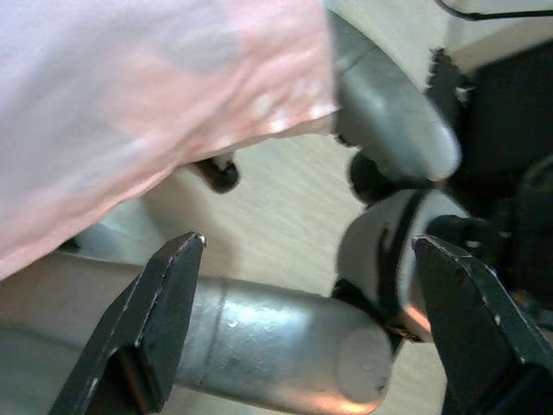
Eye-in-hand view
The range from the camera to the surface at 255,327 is 9.9 in.
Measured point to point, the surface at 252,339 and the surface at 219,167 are 17.3 in apart.
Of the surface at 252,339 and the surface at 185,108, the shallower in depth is the surface at 185,108.
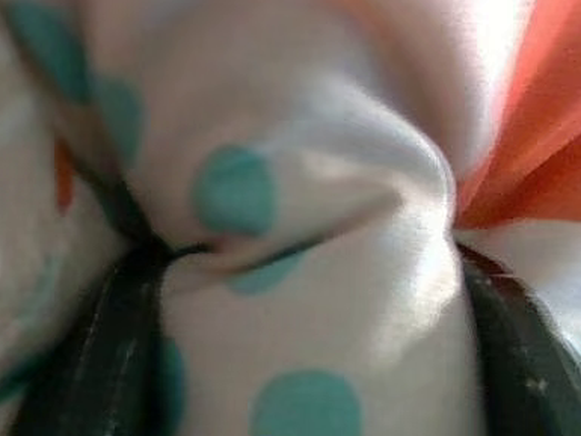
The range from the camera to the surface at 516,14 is 3.1 in.
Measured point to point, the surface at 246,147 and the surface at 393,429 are 1.4 in apart.
